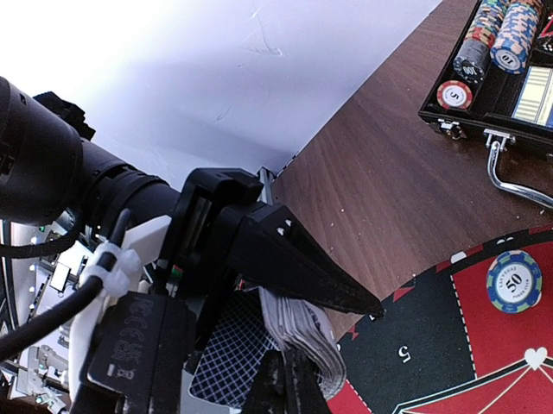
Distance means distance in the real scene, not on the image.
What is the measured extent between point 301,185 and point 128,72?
0.38 metres

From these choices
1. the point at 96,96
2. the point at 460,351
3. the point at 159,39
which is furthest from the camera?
the point at 96,96

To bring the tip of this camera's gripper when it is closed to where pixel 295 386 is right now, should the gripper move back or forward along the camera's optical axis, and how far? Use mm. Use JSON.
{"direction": "back", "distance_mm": 24}

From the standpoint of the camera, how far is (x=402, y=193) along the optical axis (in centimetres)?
29.5

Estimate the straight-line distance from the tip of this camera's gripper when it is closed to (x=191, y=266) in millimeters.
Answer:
52

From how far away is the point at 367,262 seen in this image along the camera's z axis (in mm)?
294

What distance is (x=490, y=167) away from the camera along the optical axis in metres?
0.20

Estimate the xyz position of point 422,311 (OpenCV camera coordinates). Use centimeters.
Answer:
(11.8, 9.0, 21.4)

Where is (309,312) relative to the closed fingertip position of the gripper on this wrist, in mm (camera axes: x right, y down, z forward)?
(9, -14, 13)

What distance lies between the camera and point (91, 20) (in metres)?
0.37

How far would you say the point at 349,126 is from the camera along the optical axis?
43.5 cm

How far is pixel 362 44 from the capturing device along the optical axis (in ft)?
1.56

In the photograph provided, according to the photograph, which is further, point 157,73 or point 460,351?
point 157,73

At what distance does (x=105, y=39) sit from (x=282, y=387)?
1.895ft

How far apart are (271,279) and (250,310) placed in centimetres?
2.5

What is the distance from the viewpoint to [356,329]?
260mm

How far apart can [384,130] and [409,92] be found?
6.7 cm

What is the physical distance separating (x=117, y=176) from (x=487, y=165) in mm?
286

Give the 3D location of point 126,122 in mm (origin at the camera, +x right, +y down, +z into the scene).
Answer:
(-309, -164, 518)

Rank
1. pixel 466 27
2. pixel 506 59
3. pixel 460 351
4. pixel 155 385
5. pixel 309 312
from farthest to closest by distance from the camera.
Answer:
pixel 466 27
pixel 506 59
pixel 460 351
pixel 309 312
pixel 155 385

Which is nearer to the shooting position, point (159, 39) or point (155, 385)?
point (155, 385)

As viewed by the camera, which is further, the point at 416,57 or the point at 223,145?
the point at 223,145

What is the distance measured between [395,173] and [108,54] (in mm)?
518

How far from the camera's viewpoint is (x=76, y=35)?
0.38 metres

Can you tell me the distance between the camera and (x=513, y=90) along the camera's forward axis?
0.21 m

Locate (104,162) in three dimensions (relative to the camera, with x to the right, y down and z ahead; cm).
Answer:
(-9.8, -2.3, 14.1)

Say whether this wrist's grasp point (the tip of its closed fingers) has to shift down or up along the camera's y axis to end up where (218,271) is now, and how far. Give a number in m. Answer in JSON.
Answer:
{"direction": "up", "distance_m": 0.028}
